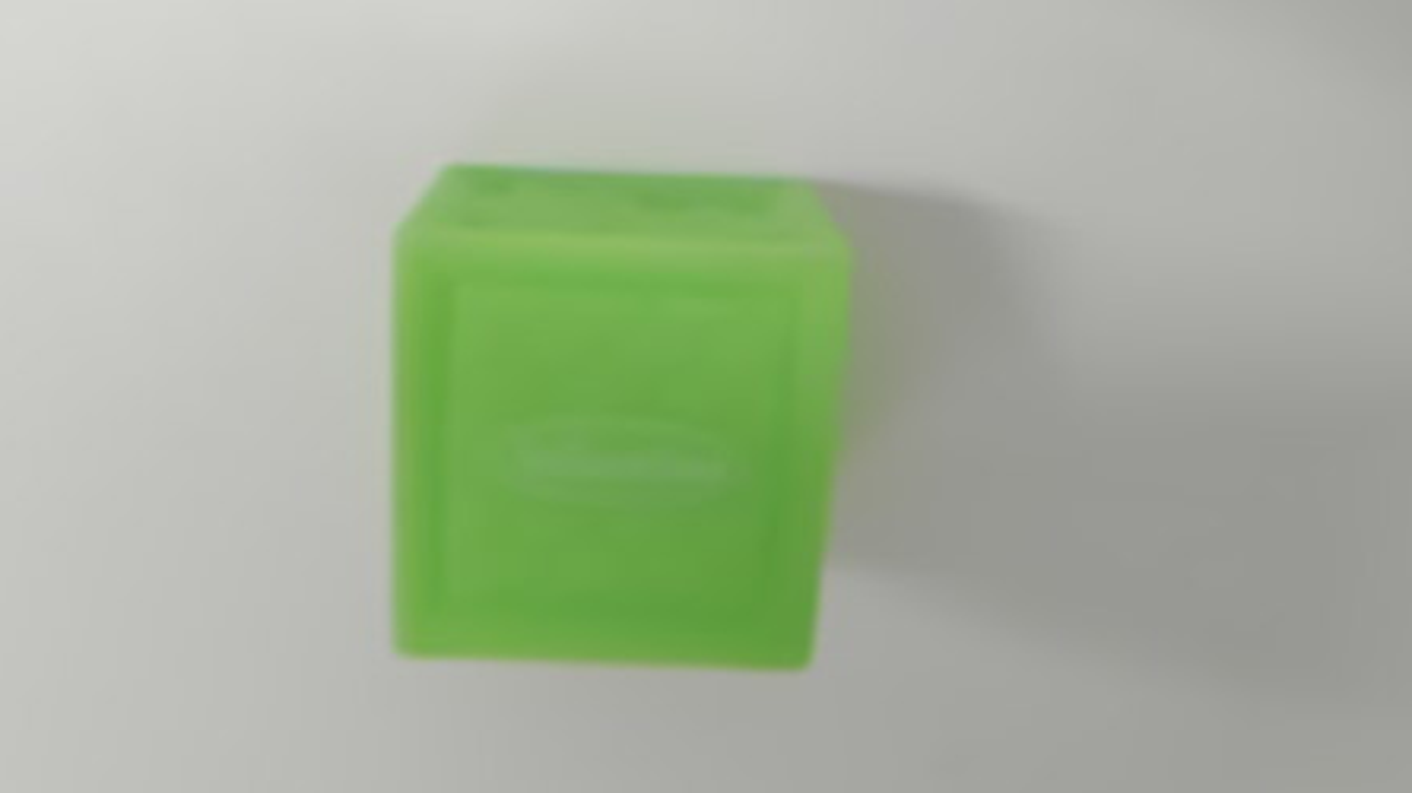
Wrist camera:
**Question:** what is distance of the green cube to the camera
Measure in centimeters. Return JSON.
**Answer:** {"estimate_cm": 19.0}

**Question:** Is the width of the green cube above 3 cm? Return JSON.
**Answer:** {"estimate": true}

